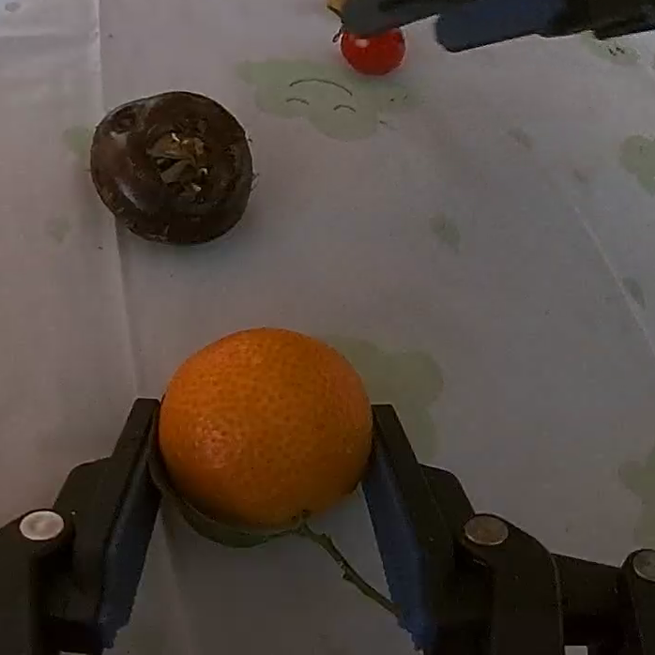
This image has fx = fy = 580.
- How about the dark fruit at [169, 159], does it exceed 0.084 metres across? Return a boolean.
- false
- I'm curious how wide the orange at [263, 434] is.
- about 0.038 metres
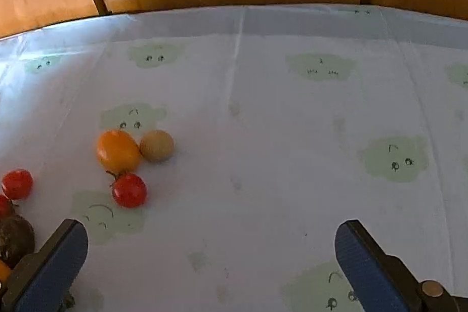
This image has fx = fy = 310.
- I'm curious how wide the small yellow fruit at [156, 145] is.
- about 0.028 metres
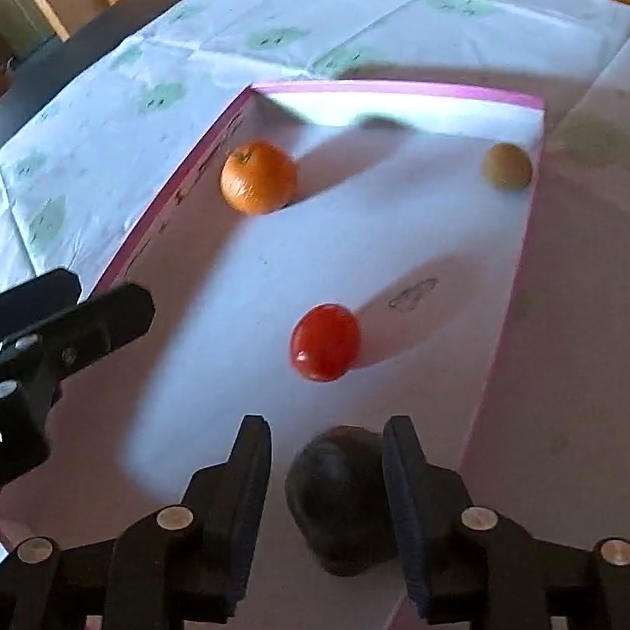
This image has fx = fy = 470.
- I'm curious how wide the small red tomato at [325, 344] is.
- about 0.026 metres
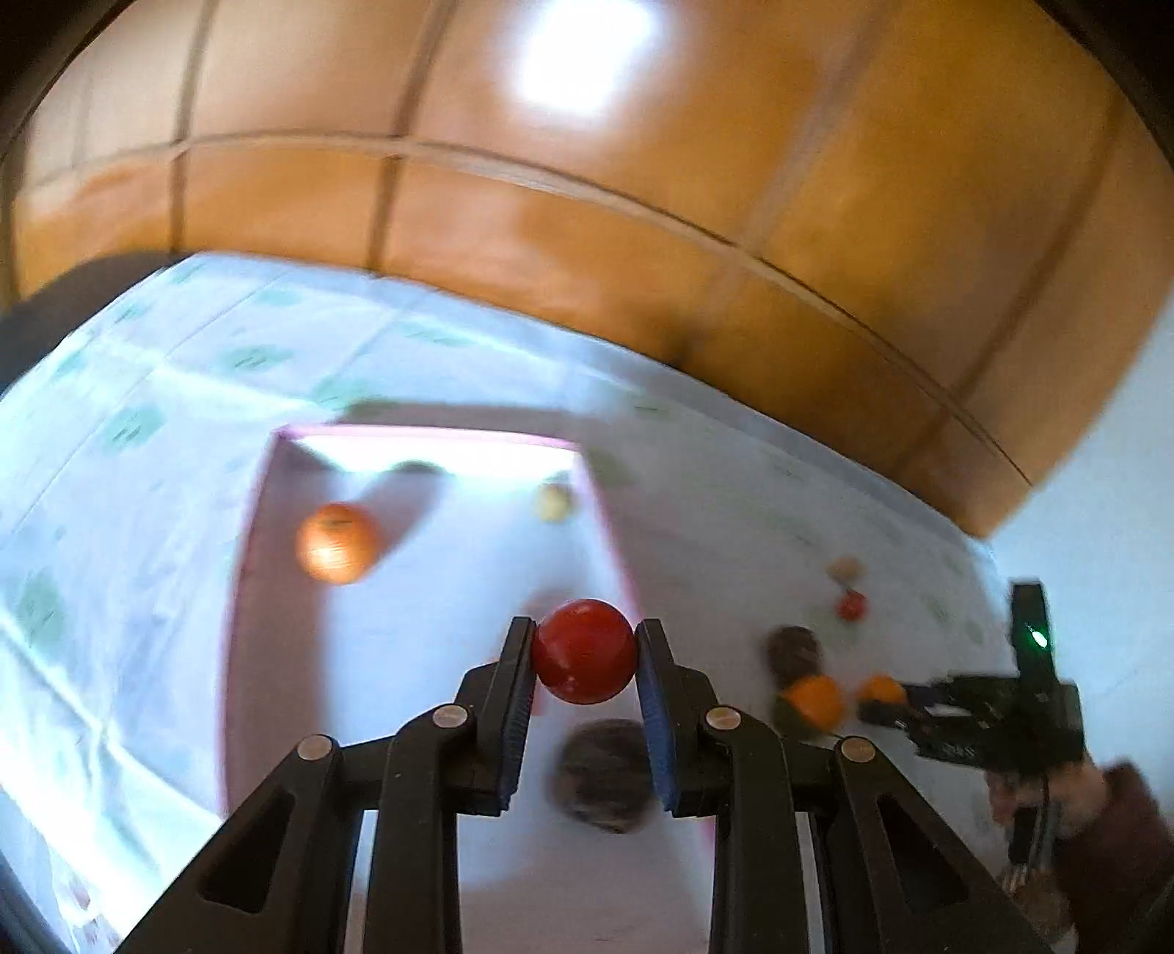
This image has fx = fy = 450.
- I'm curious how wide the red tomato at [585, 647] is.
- about 0.027 metres
